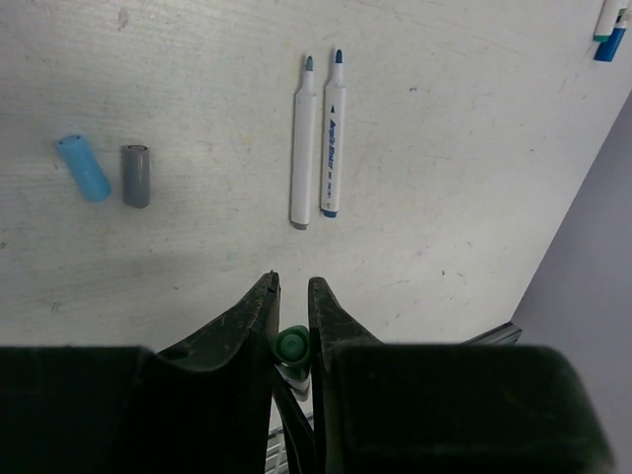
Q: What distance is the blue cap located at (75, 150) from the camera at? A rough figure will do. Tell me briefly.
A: Somewhere near 17 centimeters.
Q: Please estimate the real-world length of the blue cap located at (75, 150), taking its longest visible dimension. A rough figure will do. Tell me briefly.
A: Looks like 3 centimeters.
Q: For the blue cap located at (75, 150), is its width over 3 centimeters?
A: no
